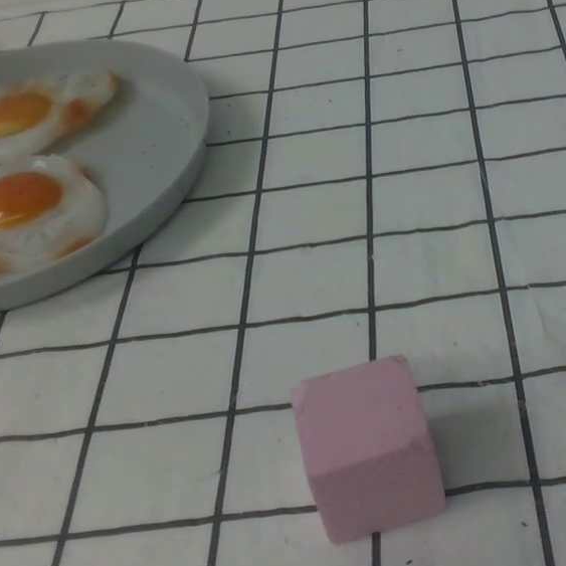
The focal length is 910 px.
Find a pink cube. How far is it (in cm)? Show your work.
Location: (369, 458)
Edge pixels: (345, 370), (389, 528)
Size in the image = sqrt((389 - 345)^2 + (528 - 370)^2) = 164 px
Physical size: about 4.7 cm
Depth = focal length * physical size / size in the image = 910 * 4.7 / 164 = 26.1 cm
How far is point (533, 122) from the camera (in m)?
0.401
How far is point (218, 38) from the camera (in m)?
0.498
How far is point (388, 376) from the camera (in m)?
0.256
